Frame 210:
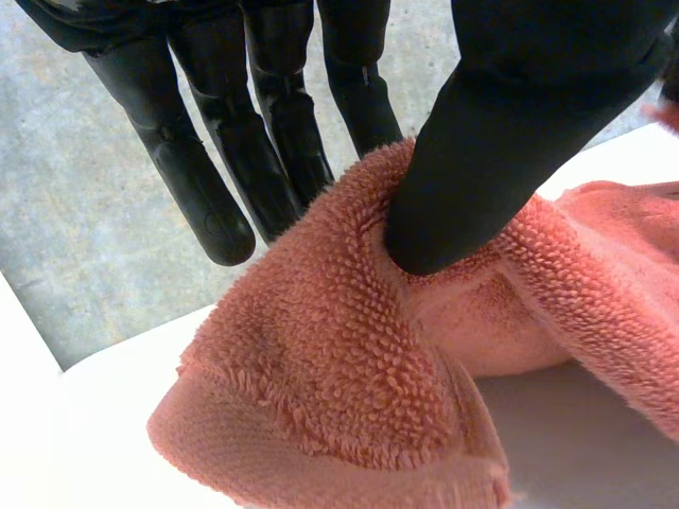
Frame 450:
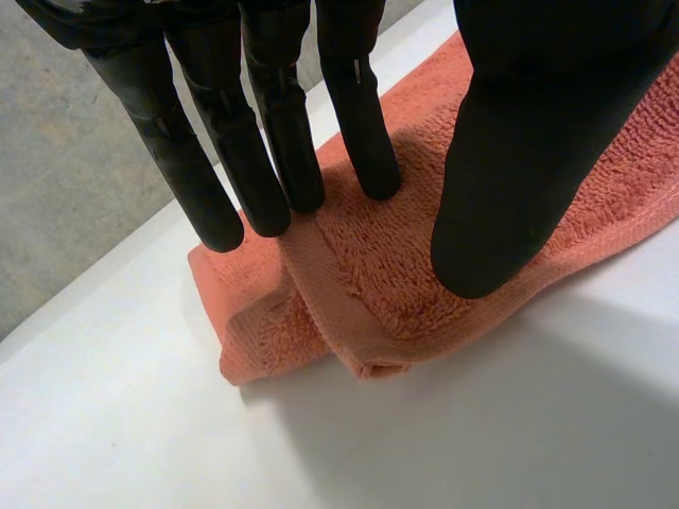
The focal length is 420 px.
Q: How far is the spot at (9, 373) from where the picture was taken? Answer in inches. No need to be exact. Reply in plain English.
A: About 14 inches.
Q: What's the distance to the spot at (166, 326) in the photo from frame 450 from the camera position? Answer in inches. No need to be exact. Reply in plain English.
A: Depth: 9 inches.
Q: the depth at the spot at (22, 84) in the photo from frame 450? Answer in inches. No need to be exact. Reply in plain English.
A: Close to 19 inches.
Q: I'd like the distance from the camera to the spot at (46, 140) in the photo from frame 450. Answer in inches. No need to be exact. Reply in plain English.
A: Close to 20 inches.
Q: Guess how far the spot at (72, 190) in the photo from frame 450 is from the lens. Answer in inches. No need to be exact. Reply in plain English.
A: Looks like 21 inches.
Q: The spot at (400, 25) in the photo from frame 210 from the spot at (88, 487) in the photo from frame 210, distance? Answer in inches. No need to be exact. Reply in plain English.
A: Somewhere around 28 inches.
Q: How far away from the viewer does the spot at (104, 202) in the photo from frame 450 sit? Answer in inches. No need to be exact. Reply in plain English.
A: I'd estimate 21 inches.
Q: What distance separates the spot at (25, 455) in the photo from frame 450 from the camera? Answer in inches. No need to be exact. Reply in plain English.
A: Close to 9 inches.
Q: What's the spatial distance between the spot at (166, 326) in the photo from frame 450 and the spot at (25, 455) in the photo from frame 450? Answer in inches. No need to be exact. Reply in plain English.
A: It's about 4 inches.
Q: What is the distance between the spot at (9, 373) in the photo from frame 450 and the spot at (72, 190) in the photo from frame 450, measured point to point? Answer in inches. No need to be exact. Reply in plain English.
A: About 10 inches apart.
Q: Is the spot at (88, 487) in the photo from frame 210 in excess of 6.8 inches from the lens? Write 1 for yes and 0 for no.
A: 1
